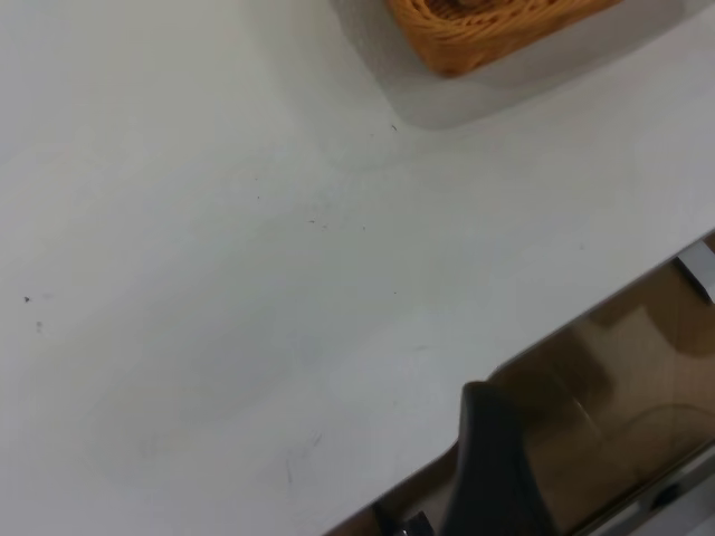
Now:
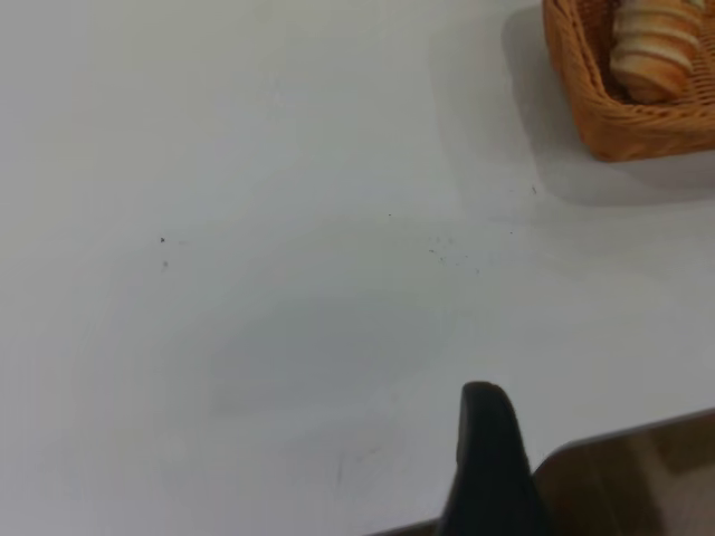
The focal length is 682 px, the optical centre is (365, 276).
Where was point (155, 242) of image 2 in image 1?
[21, 303]
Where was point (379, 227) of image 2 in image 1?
[251, 213]
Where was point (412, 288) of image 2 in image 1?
[305, 266]
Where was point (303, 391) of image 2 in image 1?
[228, 407]
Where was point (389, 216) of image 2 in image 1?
[258, 198]
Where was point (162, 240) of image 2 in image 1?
[27, 299]
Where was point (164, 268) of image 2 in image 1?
[39, 329]
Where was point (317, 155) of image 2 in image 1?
[163, 156]
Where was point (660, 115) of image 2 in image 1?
[491, 21]
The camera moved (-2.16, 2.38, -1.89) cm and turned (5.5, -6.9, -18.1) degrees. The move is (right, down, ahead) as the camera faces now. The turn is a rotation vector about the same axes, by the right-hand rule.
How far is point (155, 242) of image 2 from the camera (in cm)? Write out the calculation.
Same point in image 1: (21, 303)
Lens distortion: small
Without the rotation = (21, 303) rotated by (-5.5, 6.9, 18.1) degrees = (115, 274)
Parallax in x = 115 - 155 = -40 px
Pixels from centre = 115 - 365 = -250 px
Depth = (focal length * move right - pixels from centre * move ahead) / parallax = (682 * (-2.16) - (-250) * (-1.89)) / (-40) = (-1473.12 - 472.5) / (-40) = -1945.62 / (-40) = 48.6 cm
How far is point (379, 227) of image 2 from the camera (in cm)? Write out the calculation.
Same point in image 1: (251, 213)
Lens distortion: small
Without the rotation = (251, 213) rotated by (-5.5, 6.9, 18.1) degrees = (348, 259)
Parallax in y = 259 - 227 = 32 px
Pixels from centre = 259 - 276 = -17 px
Depth = (focal length * move down - pixels from centre * move ahead) / parallax = (682 * 2.38 - (-17) * (-1.89)) / 32 = (1623.16 - 32.13) / 32 = 1591.03 / 32 = 49.7 cm
